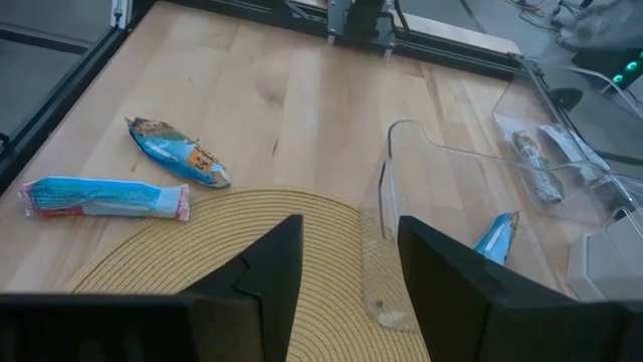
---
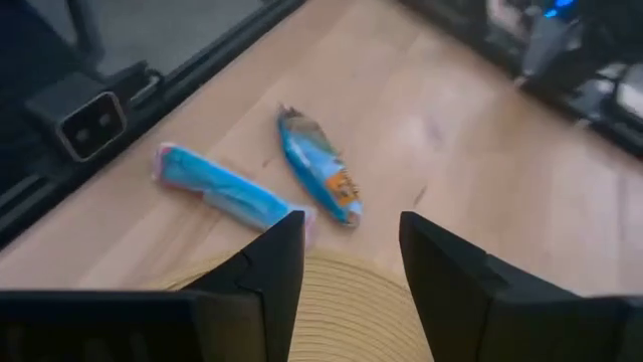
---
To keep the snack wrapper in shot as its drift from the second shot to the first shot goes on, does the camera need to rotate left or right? Left.
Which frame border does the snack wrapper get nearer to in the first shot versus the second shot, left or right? Left.
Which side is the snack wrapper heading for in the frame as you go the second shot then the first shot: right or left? Left.
